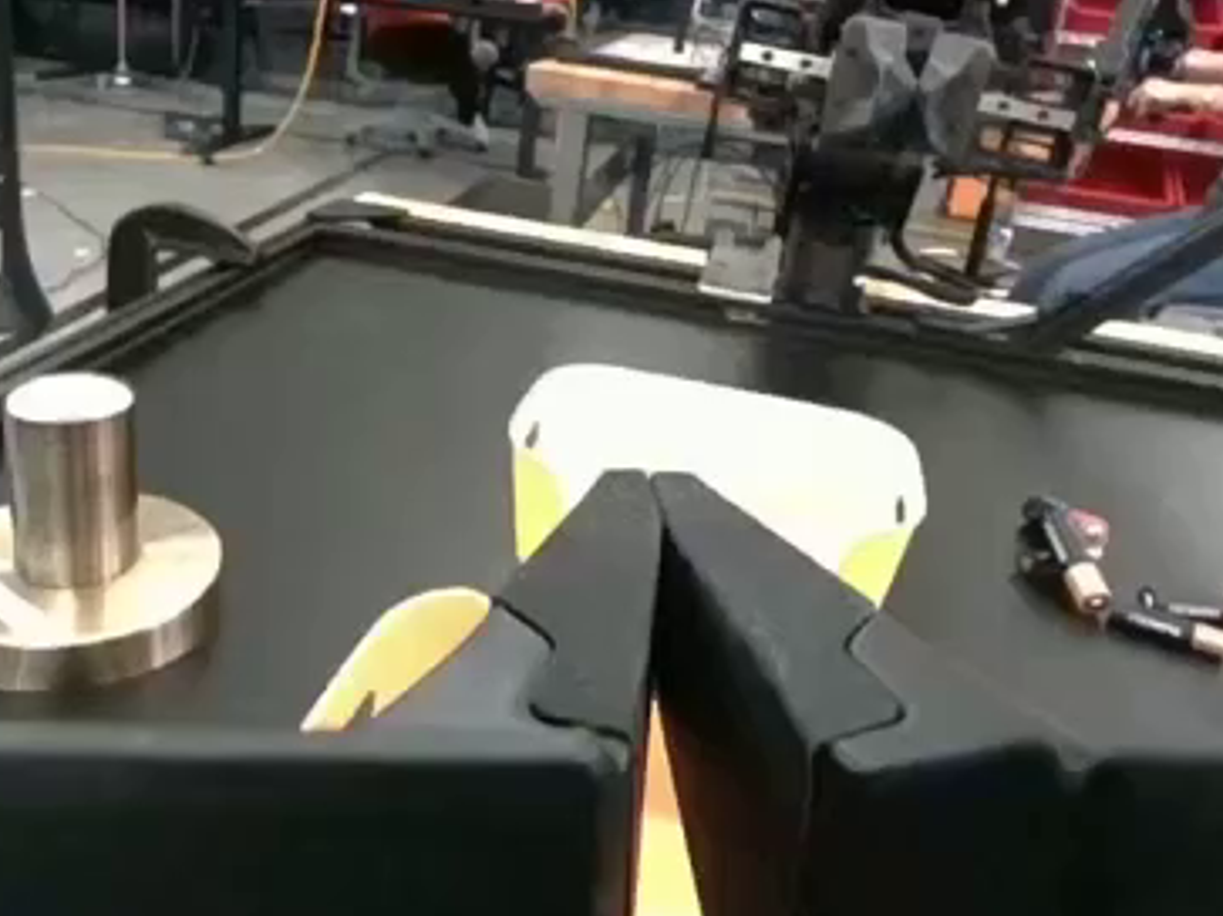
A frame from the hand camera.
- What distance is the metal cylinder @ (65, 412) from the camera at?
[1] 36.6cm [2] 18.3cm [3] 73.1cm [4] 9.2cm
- 1
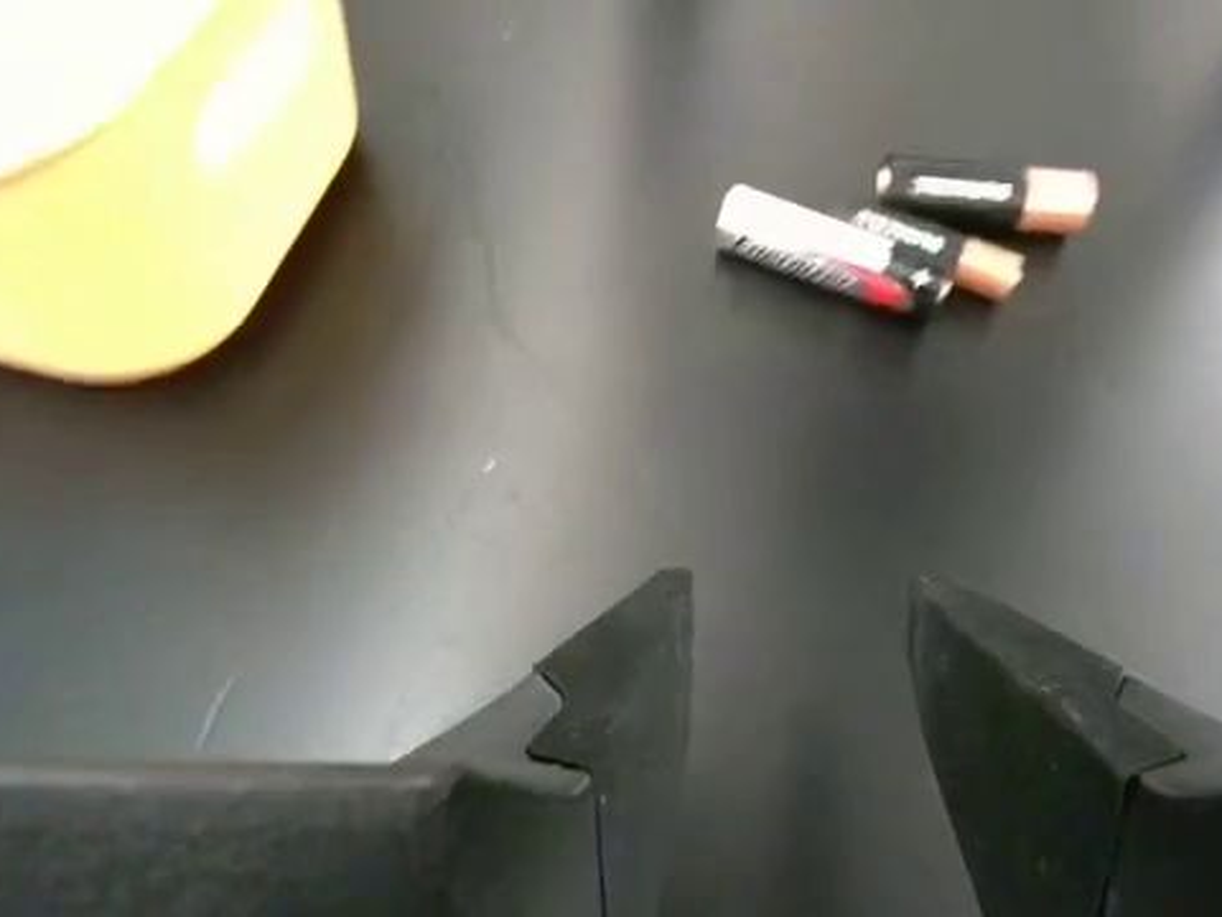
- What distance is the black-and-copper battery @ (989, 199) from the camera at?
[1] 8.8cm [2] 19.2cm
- 2
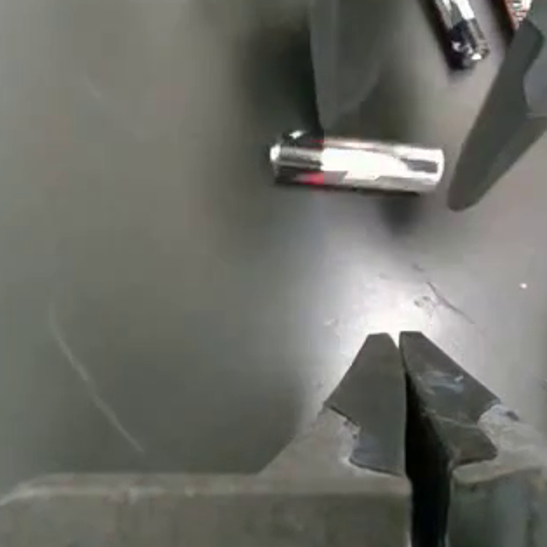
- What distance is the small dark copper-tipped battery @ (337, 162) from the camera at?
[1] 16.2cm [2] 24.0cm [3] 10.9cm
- 1
